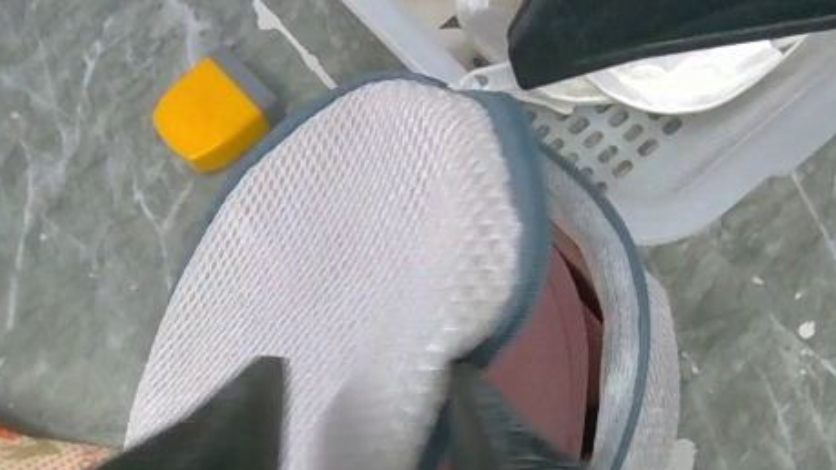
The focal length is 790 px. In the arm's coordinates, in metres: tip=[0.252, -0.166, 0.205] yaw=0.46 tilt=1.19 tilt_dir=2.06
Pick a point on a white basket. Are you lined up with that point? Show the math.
White basket: at (740, 177)
Spot straight below the gripper: (367, 375)
Gap right in the picture ≈ 0.108 m
Gap up in the picture ≈ 0.080 m
Picture right, in the arm's axes = (cos(yaw), sin(yaw)) = (cos(0.46), sin(0.46)) = (0.896, 0.444)
Picture up, in the arm's axes = (-sin(yaw), cos(yaw)) = (-0.444, 0.896)
Move = gap right * picture right + gap up * picture up = 0.108 * (0.896, 0.444) + 0.080 * (-0.444, 0.896) = (0.061, 0.120) m
Goal = tip + move = (0.252, -0.166) + (0.061, 0.120) = (0.313, -0.046) m
Distance to move = sqrt(0.061^2 + 0.120^2) = 0.135 m
Lined up (within 0.02 m)? 0.135 >= 0.02, so no
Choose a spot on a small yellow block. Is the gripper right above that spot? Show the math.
Small yellow block: at (212, 110)
Spot straight below the gripper: (367, 375)
Gap right in the picture ≈ -0.096 m
Gap up in the picture ≈ 0.158 m
Picture right, in the arm's axes = (cos(yaw), sin(yaw)) = (cos(0.46), sin(0.46)) = (0.896, 0.444)
Picture up, in the arm's axes = (-sin(yaw), cos(yaw)) = (-0.444, 0.896)
Move = gap right * picture right + gap up * picture up = -0.096 * (0.896, 0.444) + 0.158 * (-0.444, 0.896) = (-0.156, 0.099) m
Goal = tip + move = (0.252, -0.166) + (-0.156, 0.099) = (0.096, -0.067) m
Distance to move = sqrt((-0.156)^2 + 0.099^2) = 0.185 m
Lined up (within 0.02 m)? 0.185 >= 0.02, so no
